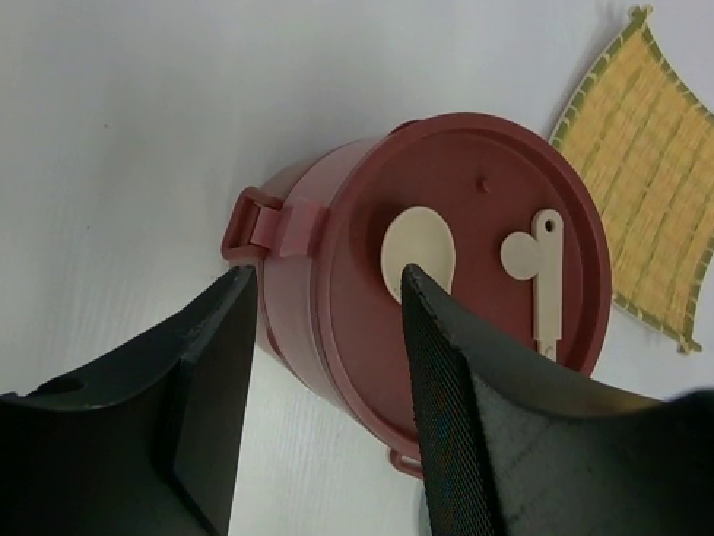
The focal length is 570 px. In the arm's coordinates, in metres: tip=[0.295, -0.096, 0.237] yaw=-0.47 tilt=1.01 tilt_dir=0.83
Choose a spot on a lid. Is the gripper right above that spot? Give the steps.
Lid: at (478, 168)
Spot straight below the gripper: (186, 263)
Error right in the image ≈ 0.097 m
Error up in the image ≈ 0.043 m
Image right, in the arm's axes = (cos(yaw), sin(yaw)) = (cos(-0.47), sin(-0.47)) = (0.892, -0.453)
Image up, in the arm's axes = (-sin(yaw), cos(yaw)) = (0.453, 0.892)
Move = error right × image right + error up × image up = 0.097 × (0.892, -0.453) + 0.043 × (0.453, 0.892) = (0.106, -0.006) m
New position = tip + move = (0.295, -0.096) + (0.106, -0.006) = (0.401, -0.102) m
Distance to move = √(0.106² + (-0.006)²) = 0.106 m
Lined up (within 0.02 m)? 0.106 ≥ 0.02, so no
